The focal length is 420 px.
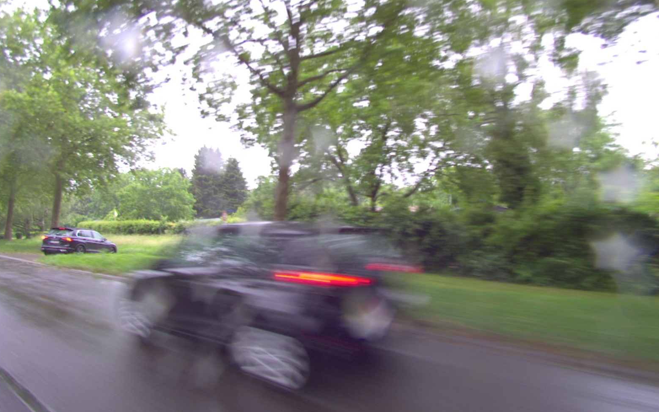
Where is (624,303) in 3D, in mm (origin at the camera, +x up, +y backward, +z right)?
(-1445, -6436, 4498)

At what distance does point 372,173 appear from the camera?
2323 centimetres

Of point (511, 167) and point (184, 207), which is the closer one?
point (511, 167)

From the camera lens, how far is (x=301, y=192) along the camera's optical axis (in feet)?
96.5

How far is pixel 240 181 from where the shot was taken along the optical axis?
79.3 meters

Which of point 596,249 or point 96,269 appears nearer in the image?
point 96,269

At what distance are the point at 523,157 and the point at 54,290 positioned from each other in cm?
1796

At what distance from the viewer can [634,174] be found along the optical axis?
2653 centimetres

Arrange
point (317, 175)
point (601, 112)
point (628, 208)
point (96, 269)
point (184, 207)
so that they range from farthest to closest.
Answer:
point (184, 207)
point (317, 175)
point (601, 112)
point (628, 208)
point (96, 269)

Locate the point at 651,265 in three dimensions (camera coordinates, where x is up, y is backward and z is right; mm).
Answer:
(-1906, -14026, 10678)

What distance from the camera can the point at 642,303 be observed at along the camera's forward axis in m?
6.19

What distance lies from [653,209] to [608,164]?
39.9 feet

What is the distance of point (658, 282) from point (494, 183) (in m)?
7.30

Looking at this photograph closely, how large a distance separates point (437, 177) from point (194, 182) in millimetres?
58404

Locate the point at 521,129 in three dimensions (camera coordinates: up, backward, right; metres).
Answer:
(2.90, -16.68, 7.53)

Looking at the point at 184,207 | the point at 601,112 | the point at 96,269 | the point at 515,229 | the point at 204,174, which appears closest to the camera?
the point at 96,269

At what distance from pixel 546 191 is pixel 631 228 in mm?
3970

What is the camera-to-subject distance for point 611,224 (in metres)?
14.9

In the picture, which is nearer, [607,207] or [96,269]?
[96,269]

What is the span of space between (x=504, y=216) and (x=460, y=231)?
1914 mm

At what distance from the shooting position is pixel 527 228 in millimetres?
16316

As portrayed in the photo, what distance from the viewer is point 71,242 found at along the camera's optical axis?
70.5 feet

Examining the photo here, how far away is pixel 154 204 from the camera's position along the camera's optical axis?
55.8m
